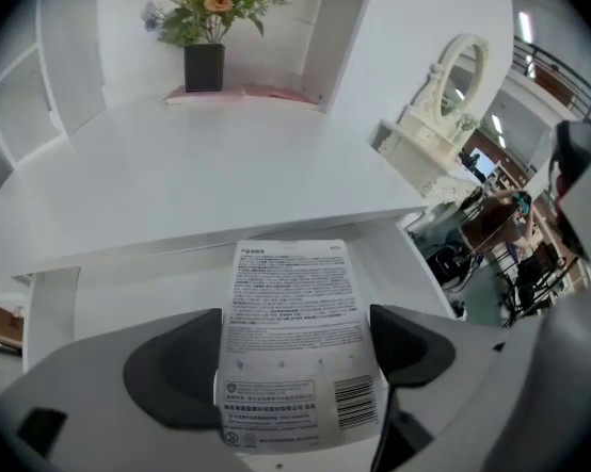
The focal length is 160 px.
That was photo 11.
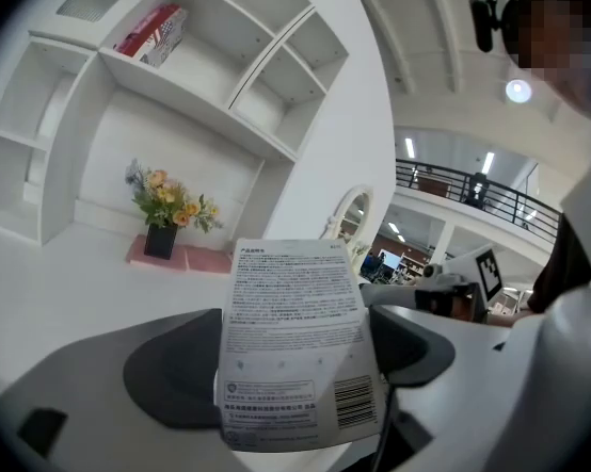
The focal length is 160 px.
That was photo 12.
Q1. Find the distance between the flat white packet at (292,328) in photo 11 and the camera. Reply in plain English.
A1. Looks like 8.5 cm.

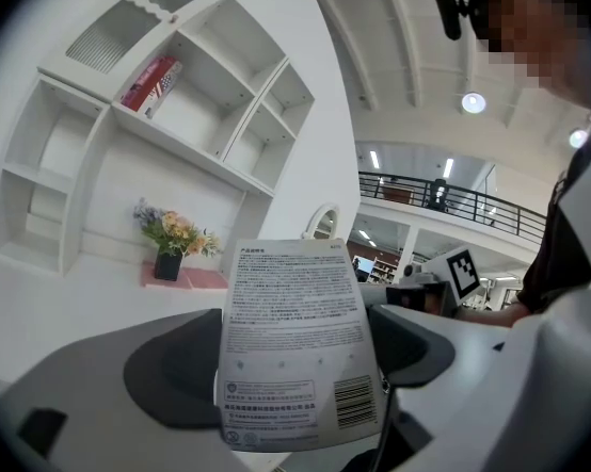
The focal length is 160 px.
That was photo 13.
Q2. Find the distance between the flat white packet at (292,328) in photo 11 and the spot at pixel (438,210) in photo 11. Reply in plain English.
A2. 175.0 cm

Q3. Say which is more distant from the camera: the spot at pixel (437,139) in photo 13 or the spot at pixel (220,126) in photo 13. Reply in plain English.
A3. The spot at pixel (437,139) in photo 13 is the farther one.

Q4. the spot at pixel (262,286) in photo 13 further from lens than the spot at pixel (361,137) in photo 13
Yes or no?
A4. no

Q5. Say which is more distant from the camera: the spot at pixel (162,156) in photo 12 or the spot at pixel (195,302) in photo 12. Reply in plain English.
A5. The spot at pixel (162,156) in photo 12 is the more distant one.

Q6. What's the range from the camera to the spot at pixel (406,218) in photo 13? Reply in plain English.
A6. Maybe 341.1 cm.

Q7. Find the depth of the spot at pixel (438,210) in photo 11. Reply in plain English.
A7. 118.2 cm from the camera.

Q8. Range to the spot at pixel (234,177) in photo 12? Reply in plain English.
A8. 67.3 cm.

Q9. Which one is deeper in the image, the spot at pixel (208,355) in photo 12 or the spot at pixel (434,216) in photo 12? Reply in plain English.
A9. I think the spot at pixel (434,216) in photo 12.

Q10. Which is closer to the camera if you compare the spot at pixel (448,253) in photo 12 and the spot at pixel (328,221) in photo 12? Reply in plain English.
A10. The spot at pixel (328,221) in photo 12, I think.

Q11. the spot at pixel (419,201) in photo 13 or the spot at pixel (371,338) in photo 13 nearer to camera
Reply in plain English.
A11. The closer one is the spot at pixel (371,338) in photo 13.

